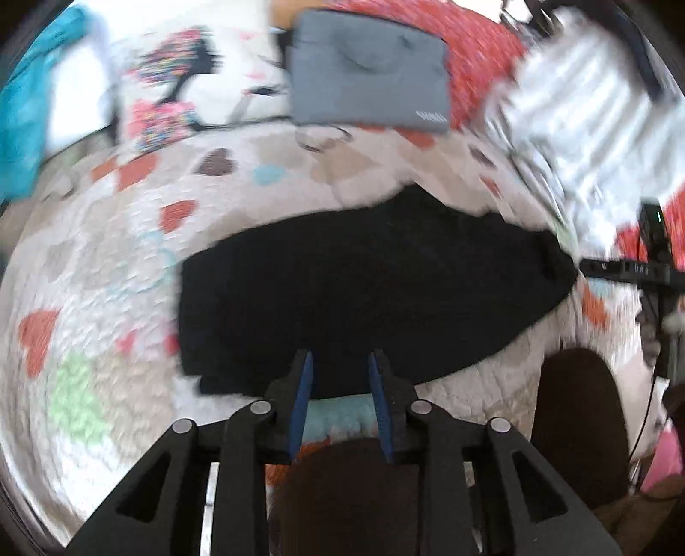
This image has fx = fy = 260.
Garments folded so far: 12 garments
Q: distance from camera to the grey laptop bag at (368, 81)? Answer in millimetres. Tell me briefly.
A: About 421 mm from the camera.
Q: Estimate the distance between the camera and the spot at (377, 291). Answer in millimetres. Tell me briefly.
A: Roughly 244 mm from the viewpoint.
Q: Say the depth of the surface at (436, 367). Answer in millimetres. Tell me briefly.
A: 218 mm from the camera.
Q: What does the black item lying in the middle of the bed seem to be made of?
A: It seems to be made of soft fabric.
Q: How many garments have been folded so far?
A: 12 garments
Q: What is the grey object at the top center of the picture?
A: It looks like a grey laptop bag or sleeve.
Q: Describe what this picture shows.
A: A black piece of folded cloth or clothing lies on a bed with a heart-patterned cover, with a grey bag and a printed pillow behind it and black and blue gripper jaws in front.
